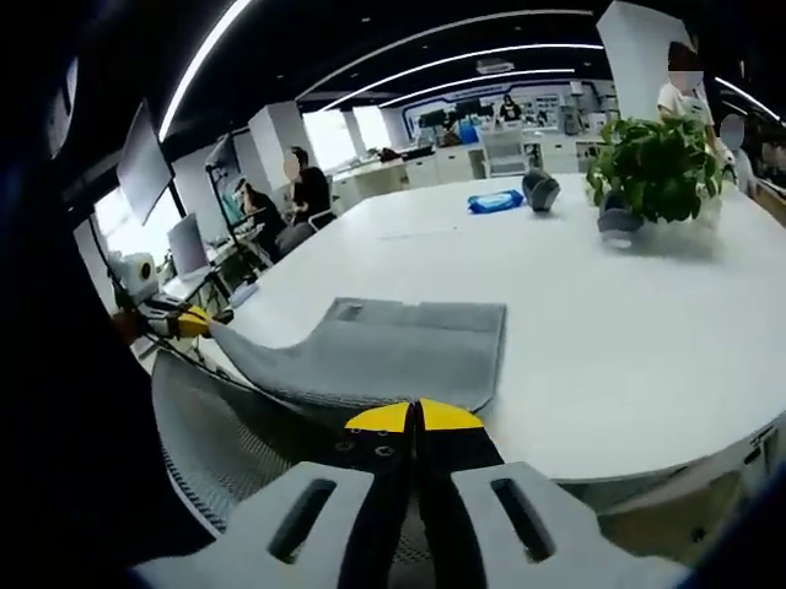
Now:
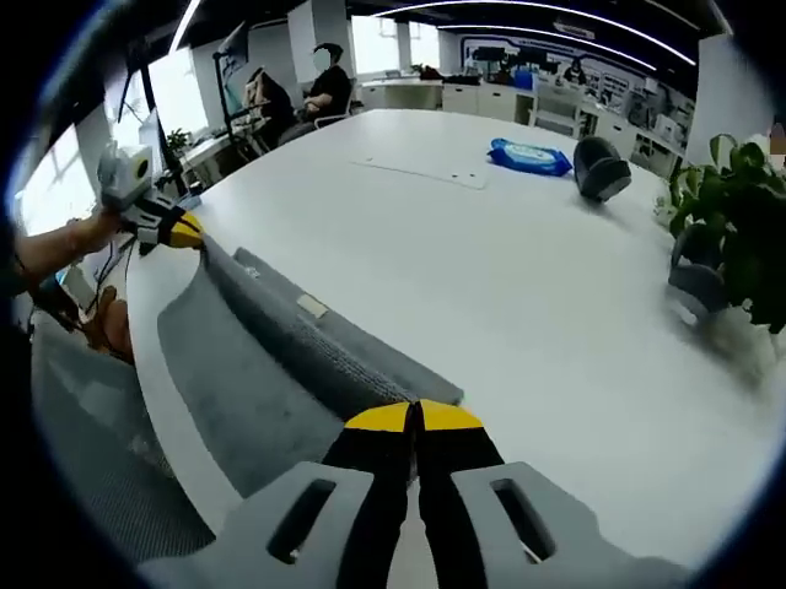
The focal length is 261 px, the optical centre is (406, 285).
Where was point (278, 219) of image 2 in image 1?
[350, 279]
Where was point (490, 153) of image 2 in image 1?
[470, 208]
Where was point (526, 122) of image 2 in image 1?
[483, 173]
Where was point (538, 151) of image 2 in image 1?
[500, 195]
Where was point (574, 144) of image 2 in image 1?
[521, 180]
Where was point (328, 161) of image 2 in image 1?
[360, 242]
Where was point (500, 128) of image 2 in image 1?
[467, 188]
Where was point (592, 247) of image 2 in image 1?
[547, 236]
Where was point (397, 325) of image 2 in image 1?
[461, 298]
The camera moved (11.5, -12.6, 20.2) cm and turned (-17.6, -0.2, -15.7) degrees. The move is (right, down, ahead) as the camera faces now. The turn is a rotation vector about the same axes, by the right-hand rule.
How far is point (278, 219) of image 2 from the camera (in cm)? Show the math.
In image 1: (350, 279)
Lens distortion: too large to triangulate
Depth ≈ 38.8 cm
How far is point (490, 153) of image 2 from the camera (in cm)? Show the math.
In image 1: (470, 208)
Lens distortion: too large to triangulate
Depth ≈ 47.6 cm
